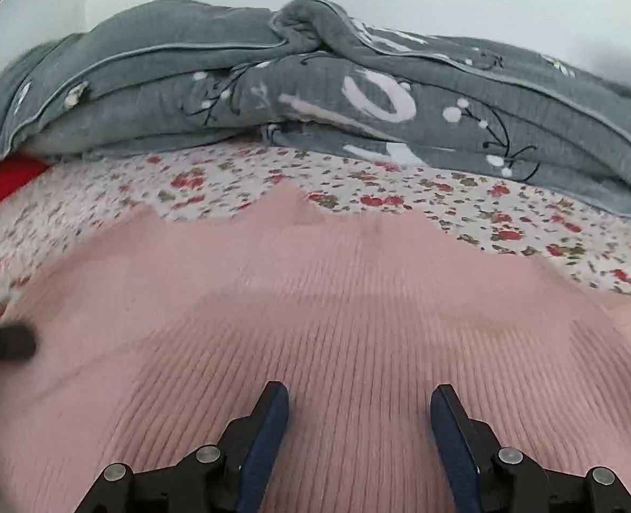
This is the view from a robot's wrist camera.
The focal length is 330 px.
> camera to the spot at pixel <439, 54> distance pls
37.0 centimetres
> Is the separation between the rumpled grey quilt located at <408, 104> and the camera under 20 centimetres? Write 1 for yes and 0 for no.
0
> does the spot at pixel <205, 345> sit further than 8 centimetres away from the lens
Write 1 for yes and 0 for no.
1
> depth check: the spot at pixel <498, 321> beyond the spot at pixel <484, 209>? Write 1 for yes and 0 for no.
0
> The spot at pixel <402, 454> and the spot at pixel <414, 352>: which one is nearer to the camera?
The spot at pixel <402, 454>
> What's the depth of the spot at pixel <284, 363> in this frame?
12.1 centimetres
